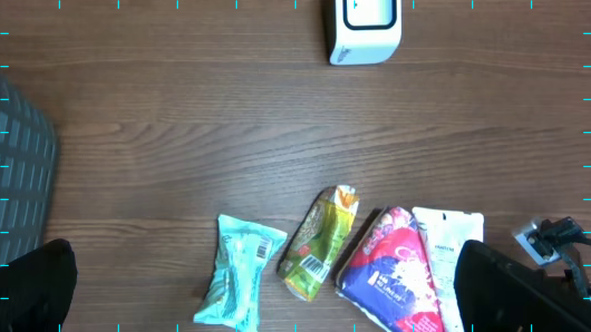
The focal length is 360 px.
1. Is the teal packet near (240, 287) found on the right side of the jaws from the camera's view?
no
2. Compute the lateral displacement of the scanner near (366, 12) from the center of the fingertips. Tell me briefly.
It's 13.6 cm to the right.
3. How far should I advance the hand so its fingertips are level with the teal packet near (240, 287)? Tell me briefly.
The teal packet near (240, 287): 22.1 cm.
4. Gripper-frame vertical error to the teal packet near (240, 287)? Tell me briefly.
Approximately 26.8 cm down.
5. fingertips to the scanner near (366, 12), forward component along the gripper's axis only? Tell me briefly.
Approx. 41.9 cm.
